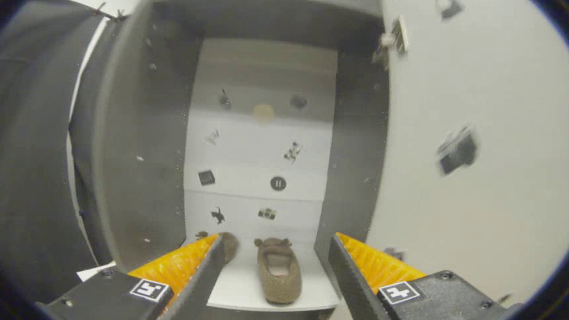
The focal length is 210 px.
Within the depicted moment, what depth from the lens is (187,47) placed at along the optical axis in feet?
1.24

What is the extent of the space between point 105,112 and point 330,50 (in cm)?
52.4

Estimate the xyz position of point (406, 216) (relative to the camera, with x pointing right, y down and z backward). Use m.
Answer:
(0.125, 0.067, -0.185)

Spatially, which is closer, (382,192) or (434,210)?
(434,210)

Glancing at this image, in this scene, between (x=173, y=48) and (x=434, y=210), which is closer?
(x=434, y=210)

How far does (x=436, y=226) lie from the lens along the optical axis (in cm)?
13.7

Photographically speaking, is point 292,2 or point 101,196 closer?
point 101,196

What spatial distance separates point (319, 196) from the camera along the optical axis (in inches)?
20.22

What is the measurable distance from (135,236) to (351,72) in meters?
0.53

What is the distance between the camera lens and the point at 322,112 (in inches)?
19.62

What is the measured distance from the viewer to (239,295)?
30.0 centimetres

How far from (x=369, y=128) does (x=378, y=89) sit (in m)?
0.07

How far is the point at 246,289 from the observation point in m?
0.32

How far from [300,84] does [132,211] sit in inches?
18.39

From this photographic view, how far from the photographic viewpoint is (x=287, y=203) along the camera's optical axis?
20.06 inches

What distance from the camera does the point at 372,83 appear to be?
0.976ft

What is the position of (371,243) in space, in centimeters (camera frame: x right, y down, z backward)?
(11.4, 12.4, -24.0)

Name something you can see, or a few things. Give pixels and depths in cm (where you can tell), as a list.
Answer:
- brown fuzzy slipper (279, 271)
- black cloth wall (24, 146)
- shoe cabinet (130, 132): 24.5 cm
- bottom shelf (243, 288): 32.4 cm
